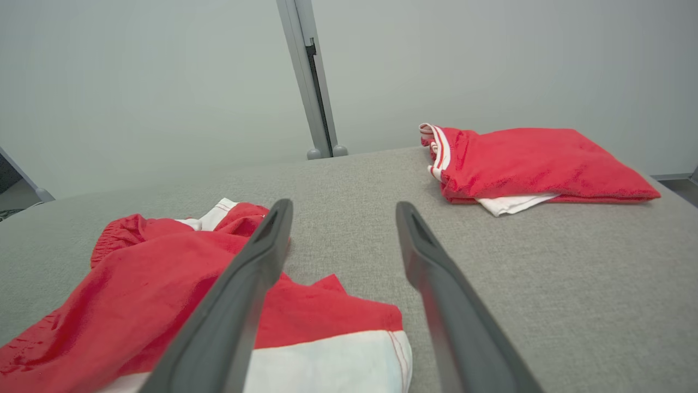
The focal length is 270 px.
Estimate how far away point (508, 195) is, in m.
0.273
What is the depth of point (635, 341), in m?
0.163
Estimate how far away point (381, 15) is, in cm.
53.9
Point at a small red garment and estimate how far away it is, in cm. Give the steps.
Location: (519, 161)
Opposite edges: (434, 163), (633, 170)
Span in pixels = √((633 − 434)² + (170 − 163)²) = 199 px
Real span ≈ 20.4 cm
Distance from the camera = focal length × real span / span in pixels = 270 × 20.4 / 199 = 27.7 cm
